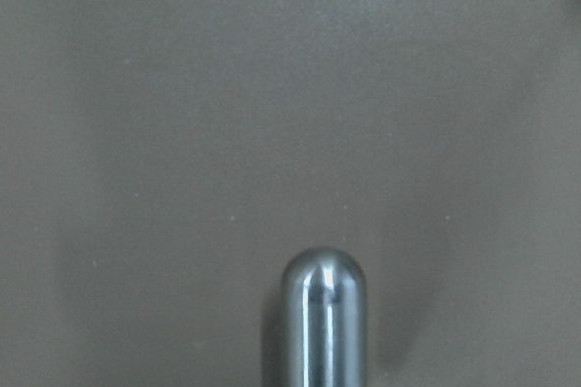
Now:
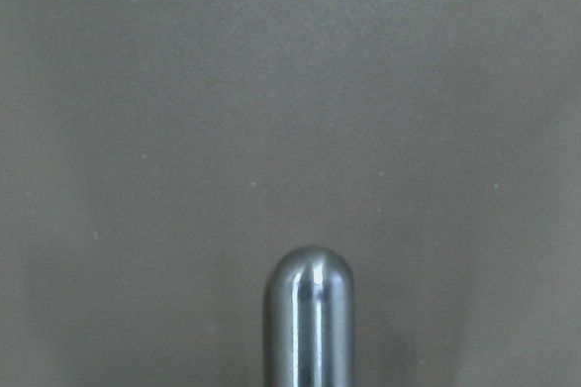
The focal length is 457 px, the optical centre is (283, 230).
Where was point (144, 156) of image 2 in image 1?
[136, 195]
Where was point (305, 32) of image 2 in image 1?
[275, 86]
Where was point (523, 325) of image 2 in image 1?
[476, 340]
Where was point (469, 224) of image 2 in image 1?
[424, 251]
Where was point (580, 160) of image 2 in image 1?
[522, 194]
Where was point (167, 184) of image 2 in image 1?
[157, 218]
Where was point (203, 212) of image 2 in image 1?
[189, 242]
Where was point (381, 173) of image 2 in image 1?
[345, 207]
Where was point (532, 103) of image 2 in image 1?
[478, 144]
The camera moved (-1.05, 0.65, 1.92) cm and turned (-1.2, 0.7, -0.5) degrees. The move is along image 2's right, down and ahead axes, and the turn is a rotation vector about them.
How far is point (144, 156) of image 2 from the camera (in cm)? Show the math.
In image 1: (136, 195)
Lens distortion: small
With the camera's turn undone = (136, 195) rotated by (1.2, -0.7, 0.5) degrees = (130, 184)
Parallax in y = 184 - 156 = 28 px
Pixels from centre = 184 - 230 = -46 px
Depth = (focal length * move down - pixels from centre * move ahead) / parallax = (457 * 0.65 - (-46) * 1.92) / 28 = (297.05 - (-88.32)) / 28 = 385.37 / 28 = 13.8 cm
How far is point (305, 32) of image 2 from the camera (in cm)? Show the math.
In image 1: (275, 86)
Lens distortion: small
With the camera's turn undone = (275, 86) rotated by (1.2, -0.7, 0.5) degrees = (271, 75)
Parallax in y = 75 - 32 = 43 px
Pixels from centre = 75 - 230 = -155 px
Depth = (focal length * move down - pixels from centre * move ahead) / parallax = (457 * 0.65 - (-155) * 1.92) / 43 = (297.05 - (-297.6)) / 43 = 594.65 / 43 = 13.8 cm
